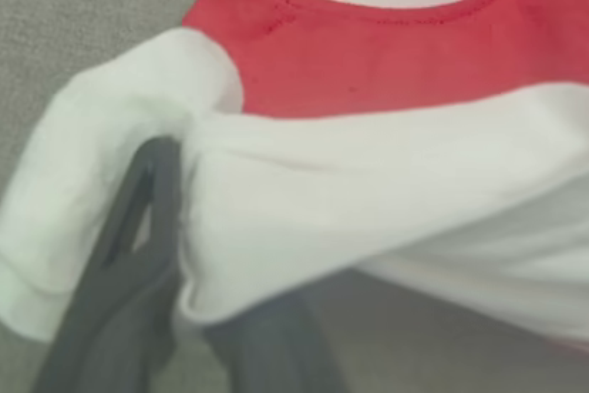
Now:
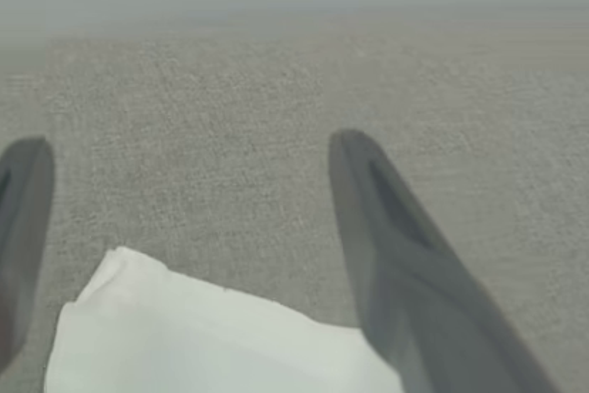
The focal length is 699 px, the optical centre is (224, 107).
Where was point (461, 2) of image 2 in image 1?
out of view
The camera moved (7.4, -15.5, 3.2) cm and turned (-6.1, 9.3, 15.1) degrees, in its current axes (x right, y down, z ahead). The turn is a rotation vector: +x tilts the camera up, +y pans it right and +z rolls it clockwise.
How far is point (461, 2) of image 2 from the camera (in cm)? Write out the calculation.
Same point in image 1: out of view, so can't triangulate
Depth ≈ 56.7 cm
